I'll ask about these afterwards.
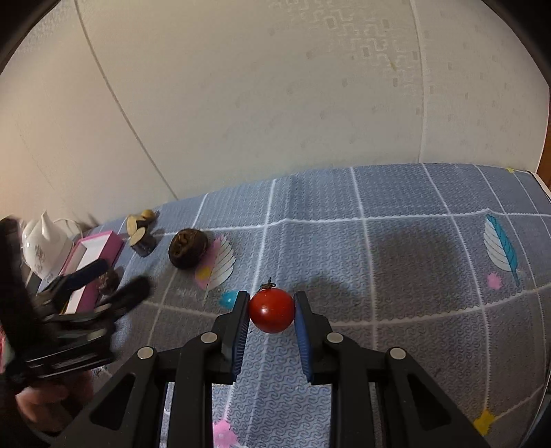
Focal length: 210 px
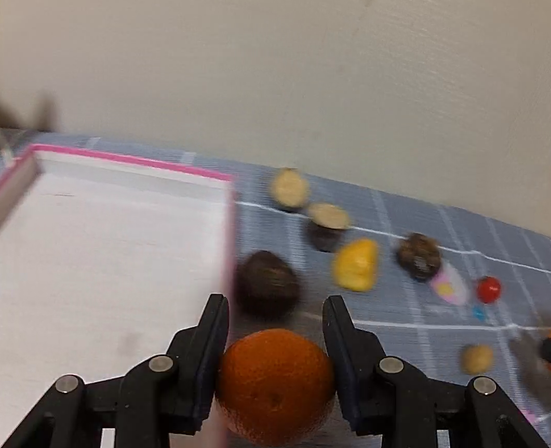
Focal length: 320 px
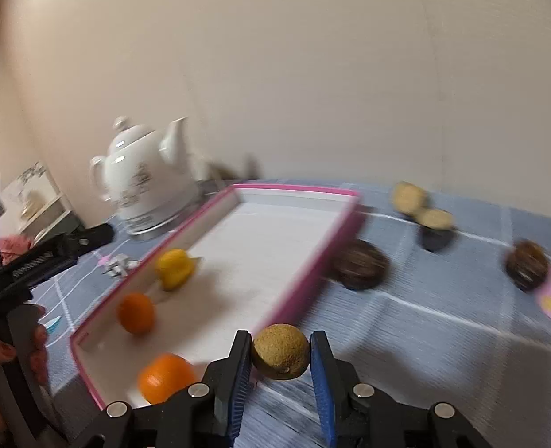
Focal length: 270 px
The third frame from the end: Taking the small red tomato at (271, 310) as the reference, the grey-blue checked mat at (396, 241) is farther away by 2.7 in.
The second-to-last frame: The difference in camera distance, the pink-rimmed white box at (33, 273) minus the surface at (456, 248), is -6.2 in.
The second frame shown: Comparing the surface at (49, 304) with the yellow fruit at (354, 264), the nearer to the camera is the surface at (49, 304).
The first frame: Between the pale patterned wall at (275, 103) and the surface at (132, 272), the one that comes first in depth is the pale patterned wall at (275, 103).
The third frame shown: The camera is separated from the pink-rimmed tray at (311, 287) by 8.3 in.
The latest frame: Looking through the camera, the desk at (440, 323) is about 6.2 in away.
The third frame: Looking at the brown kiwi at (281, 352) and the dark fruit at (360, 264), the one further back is the dark fruit.
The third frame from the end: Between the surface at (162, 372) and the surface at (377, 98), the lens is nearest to the surface at (162, 372).
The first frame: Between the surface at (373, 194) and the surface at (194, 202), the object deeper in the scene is the surface at (194, 202).
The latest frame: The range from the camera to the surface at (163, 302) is 10.2 in.
